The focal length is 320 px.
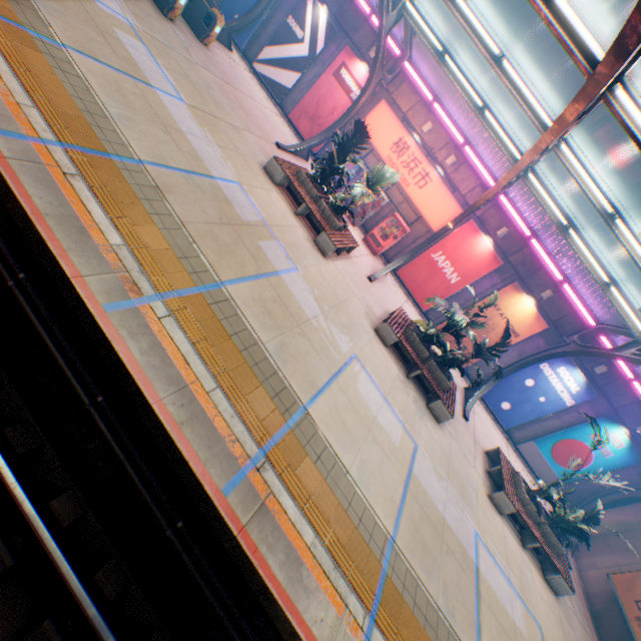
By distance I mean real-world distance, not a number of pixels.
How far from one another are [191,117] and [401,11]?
328 inches

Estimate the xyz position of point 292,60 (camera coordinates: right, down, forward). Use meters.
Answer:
(-1.45, -13.65, 16.83)

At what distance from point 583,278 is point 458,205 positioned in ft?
20.7

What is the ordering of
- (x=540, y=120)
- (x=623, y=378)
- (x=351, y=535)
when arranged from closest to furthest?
(x=351, y=535) → (x=540, y=120) → (x=623, y=378)

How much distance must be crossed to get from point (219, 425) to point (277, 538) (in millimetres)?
1768

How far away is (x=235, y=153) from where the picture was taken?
10.4m

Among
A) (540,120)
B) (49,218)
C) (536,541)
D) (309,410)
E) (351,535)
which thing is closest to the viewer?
(49,218)

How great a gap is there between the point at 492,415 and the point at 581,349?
19.7ft

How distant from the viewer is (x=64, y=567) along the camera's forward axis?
3.44 metres

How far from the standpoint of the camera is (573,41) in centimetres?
508

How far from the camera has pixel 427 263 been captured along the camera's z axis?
54.0 feet

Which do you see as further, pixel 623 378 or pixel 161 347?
pixel 623 378

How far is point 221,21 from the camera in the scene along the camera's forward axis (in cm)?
1345

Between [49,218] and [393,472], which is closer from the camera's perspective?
[49,218]

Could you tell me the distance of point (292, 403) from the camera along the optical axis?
6176 mm

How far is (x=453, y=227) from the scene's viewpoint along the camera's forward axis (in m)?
14.8

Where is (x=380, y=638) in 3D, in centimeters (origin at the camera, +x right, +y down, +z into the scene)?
(90, 481, 485)

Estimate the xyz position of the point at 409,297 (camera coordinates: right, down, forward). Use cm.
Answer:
(477, -121, 1723)

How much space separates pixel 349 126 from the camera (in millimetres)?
16609

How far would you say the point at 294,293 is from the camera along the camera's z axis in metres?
8.41

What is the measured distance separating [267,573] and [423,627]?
11.7ft

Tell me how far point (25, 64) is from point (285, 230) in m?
6.29

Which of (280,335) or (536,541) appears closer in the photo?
(280,335)
